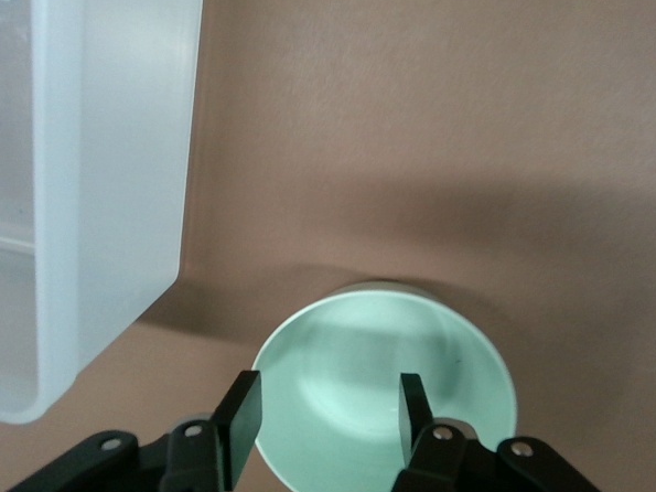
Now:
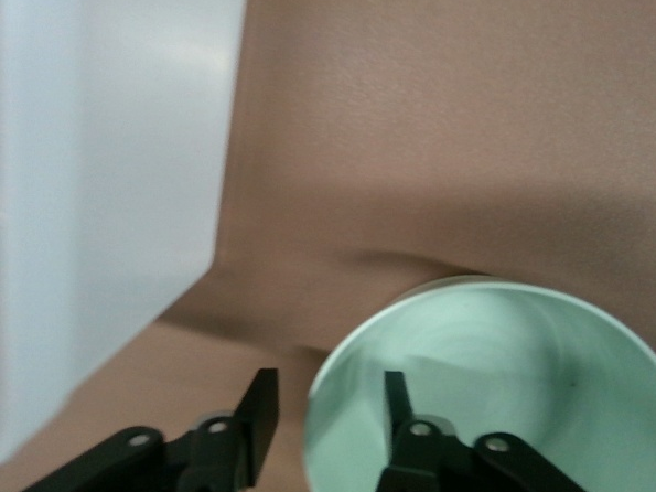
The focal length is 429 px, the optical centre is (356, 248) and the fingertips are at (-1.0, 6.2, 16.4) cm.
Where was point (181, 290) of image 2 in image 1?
[155, 298]
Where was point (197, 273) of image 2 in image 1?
[167, 283]
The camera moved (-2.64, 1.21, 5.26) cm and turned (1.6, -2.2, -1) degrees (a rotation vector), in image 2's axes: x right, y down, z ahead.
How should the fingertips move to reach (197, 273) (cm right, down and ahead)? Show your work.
Same point in image 1: (167, 283)
Lens distortion: small
With the camera's turn undone = (167, 283) rotated by (-1.6, 2.2, 1) degrees = (185, 291)
Parallax in y = 291 - 273 = 18 px
Pixels from centre = 291 - 248 = 43 px
Depth = (focal length * move down - pixels from centre * move ahead) / parallax = (429 * 1.21 - 43 * 5.26) / 18 = (519.09 - 226.18) / 18 = 292.91 / 18 = 16.3 cm
Right of the camera = (x - centre x) * depth / focal length = (197 - 356) * 16.3 / 429 = -6.0 cm
Down from the camera = (y - centre y) * depth / focal length = (273 - 248) * 16.3 / 429 = 0.9 cm
Offset = (right, down, depth) - fingertips = (-6.0, 0.9, 16.3) - (-1.0, 6.2, 16.4) = (-5.0, -5.3, -0.1) cm
Would the fingertips close on that exact spot? no
